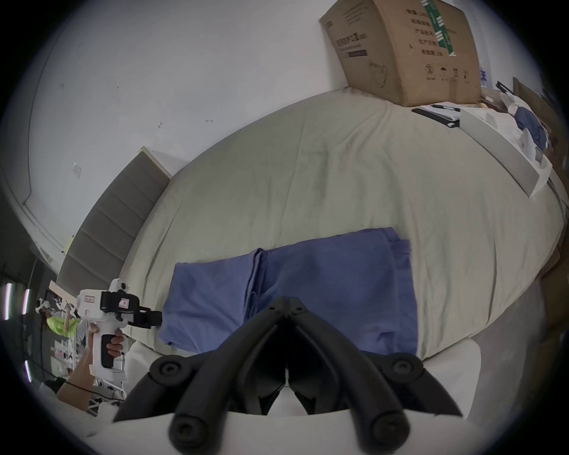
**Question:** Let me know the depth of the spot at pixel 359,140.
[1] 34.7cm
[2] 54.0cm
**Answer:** 1

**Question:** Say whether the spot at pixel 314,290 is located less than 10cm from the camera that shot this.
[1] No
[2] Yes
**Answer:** 1

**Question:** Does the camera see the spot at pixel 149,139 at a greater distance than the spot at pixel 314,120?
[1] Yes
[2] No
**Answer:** 1

